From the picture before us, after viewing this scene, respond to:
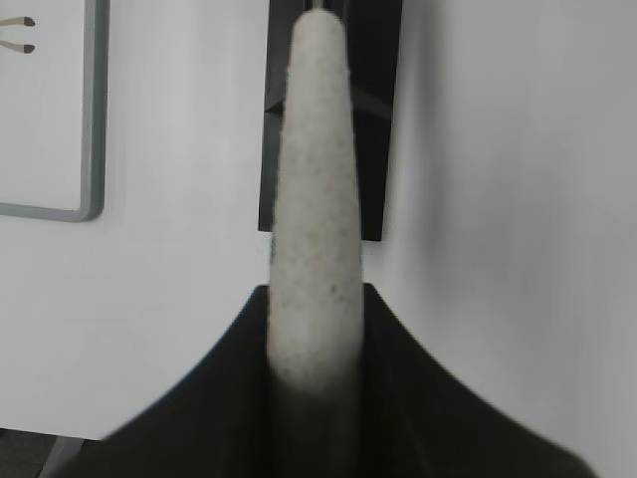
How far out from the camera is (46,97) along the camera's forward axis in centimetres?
30.1

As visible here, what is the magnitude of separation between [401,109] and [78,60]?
19.7 centimetres

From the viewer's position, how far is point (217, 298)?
0.321 meters

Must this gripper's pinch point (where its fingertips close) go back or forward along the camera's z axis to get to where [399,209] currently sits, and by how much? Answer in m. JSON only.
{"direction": "forward", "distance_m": 0.185}

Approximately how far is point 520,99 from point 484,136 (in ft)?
0.097

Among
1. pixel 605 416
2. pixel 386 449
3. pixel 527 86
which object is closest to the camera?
pixel 386 449

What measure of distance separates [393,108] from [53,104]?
20.8cm

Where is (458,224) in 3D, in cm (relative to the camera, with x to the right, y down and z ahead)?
(8.6, 0.2, 30.5)

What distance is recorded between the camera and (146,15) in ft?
0.973

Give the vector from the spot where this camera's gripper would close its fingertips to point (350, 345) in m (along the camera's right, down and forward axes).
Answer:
(0.007, -0.003, -0.033)

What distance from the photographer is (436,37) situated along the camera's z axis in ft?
0.951

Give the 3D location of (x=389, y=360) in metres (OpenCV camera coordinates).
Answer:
(0.012, 0.024, 0.083)

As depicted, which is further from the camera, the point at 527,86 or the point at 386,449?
the point at 527,86

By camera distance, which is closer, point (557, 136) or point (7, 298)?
point (557, 136)

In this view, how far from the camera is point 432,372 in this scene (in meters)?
0.080

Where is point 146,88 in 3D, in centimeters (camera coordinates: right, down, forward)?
(-10.7, -8.2, 30.3)

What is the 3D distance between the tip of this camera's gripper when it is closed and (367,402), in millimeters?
33

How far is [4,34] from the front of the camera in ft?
0.973

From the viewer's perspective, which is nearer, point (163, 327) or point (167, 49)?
point (167, 49)

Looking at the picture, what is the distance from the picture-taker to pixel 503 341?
1.031 feet

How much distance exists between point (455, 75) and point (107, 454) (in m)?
0.280

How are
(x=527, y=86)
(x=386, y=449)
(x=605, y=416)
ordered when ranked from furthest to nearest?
(x=605, y=416) > (x=527, y=86) > (x=386, y=449)

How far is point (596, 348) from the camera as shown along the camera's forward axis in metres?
0.311

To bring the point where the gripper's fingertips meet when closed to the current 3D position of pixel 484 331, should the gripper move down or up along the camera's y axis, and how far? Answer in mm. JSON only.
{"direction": "down", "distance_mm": 45}

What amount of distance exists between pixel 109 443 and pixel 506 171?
0.920ft

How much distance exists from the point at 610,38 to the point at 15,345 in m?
0.423

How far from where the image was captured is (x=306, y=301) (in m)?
0.088
